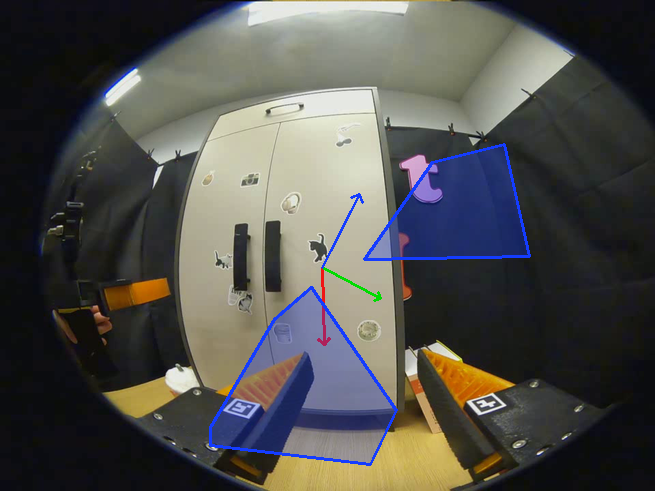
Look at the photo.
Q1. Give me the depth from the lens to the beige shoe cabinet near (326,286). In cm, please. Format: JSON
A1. {"estimate_cm": 40.9}

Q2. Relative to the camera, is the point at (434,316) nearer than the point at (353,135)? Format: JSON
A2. {"estimate": false}

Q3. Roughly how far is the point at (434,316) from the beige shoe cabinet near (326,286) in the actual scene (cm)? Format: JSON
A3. {"estimate_cm": 63.9}

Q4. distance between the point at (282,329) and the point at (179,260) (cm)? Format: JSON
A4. {"estimate_cm": 33.0}

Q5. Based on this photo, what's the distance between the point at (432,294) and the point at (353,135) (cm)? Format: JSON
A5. {"estimate_cm": 74.4}

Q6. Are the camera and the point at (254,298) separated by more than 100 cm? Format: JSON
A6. {"estimate": false}

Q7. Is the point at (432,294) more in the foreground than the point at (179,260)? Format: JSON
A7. {"estimate": false}

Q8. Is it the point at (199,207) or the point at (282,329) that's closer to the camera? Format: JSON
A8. {"estimate": "point at (282,329)"}

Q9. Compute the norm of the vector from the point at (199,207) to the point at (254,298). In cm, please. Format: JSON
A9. {"estimate_cm": 29.9}

